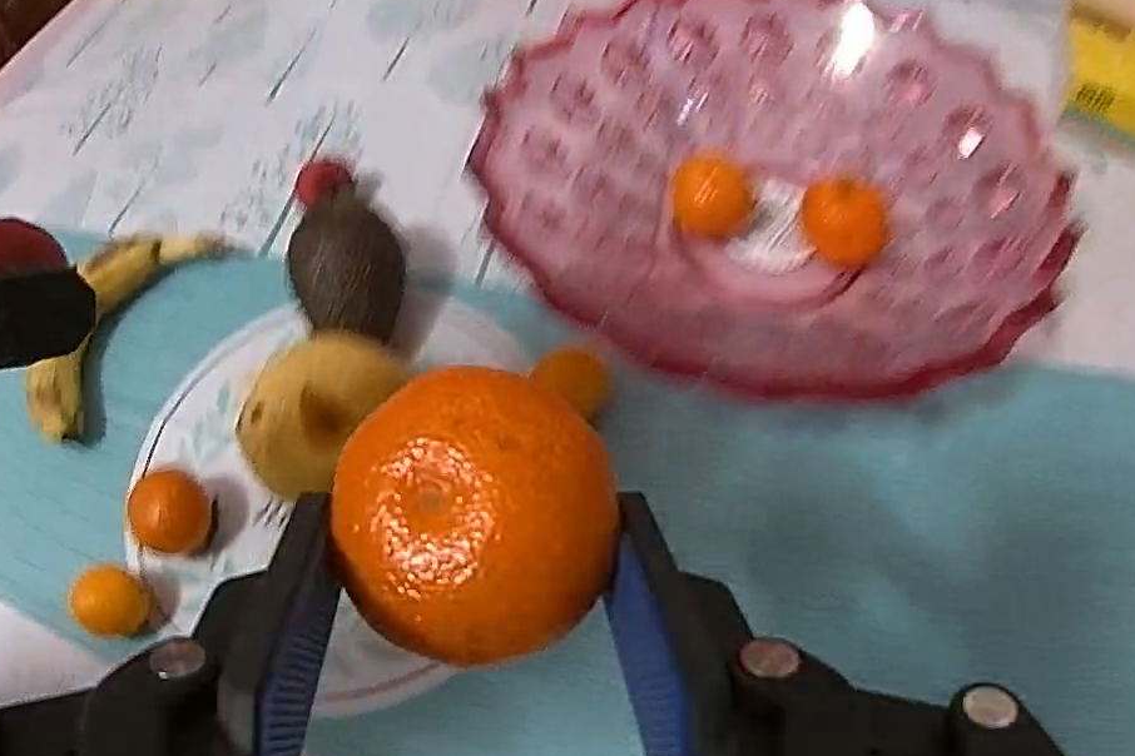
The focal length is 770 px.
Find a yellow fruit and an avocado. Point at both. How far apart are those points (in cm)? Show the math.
Yellow fruit: at (311, 397), depth ≈ 28.7 cm
Avocado: at (345, 255), depth ≈ 33.7 cm
Gap across the image ≈ 5.8 cm
Depth gap = 33.7 − 28.7 = 5.0 cm
Distance = √(gap across the image² + depth gap²) = √(5.8² + 5.0²) = 7.7 cm
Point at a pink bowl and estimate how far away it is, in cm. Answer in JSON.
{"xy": [791, 80], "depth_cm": 38.5}
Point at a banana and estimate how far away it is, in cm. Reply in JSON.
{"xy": [123, 267], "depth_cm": 40.1}
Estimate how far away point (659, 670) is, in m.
0.083
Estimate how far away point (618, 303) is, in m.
0.294
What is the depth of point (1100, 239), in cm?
31.4
